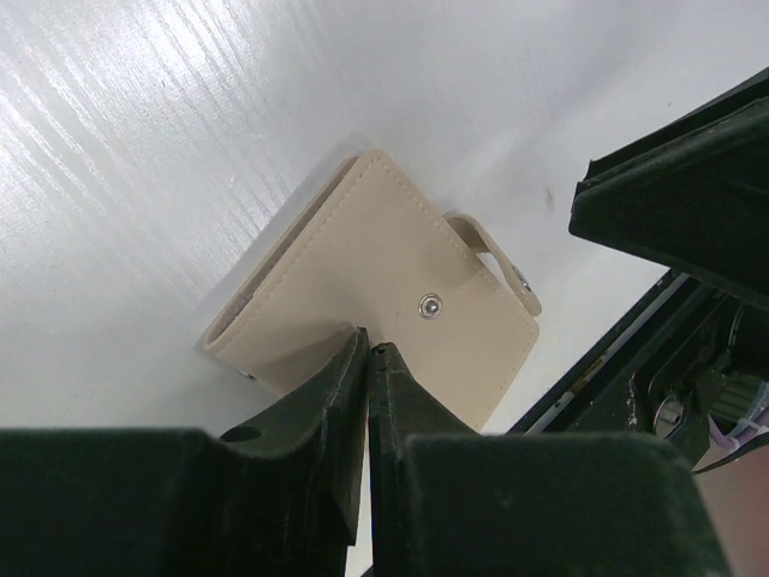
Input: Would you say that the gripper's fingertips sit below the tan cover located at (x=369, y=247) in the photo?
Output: yes
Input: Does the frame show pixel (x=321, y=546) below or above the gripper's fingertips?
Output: below
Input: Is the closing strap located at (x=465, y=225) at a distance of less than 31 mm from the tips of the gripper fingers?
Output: no
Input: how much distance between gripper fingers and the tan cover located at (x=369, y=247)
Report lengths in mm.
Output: 34
